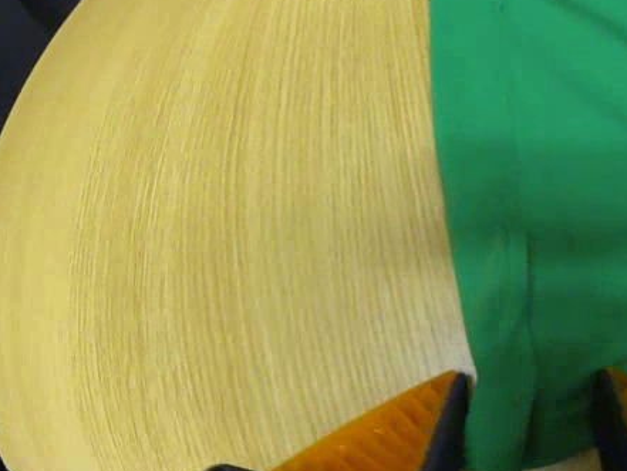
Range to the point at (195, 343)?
Approximately 18.0 cm.

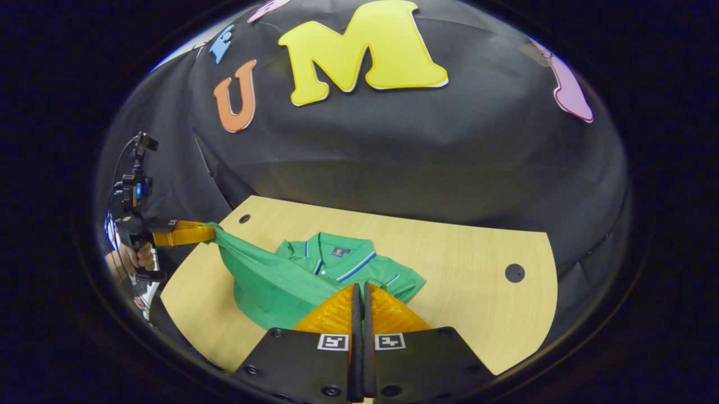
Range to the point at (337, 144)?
Approximately 38.2 cm.

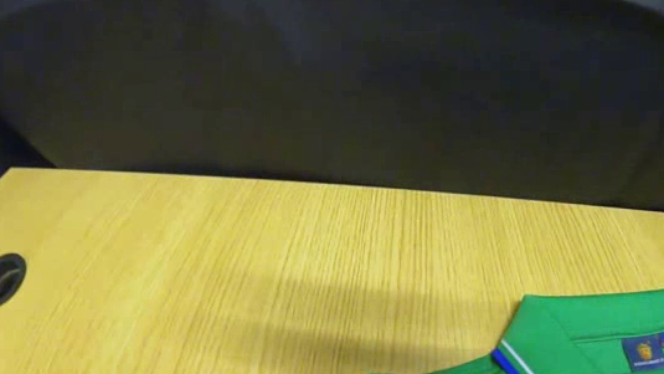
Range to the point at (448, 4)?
Approximately 17.6 cm.

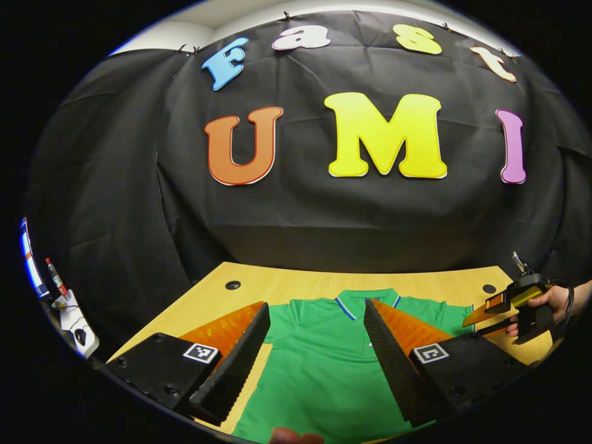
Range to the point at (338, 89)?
Approximately 42.2 cm.

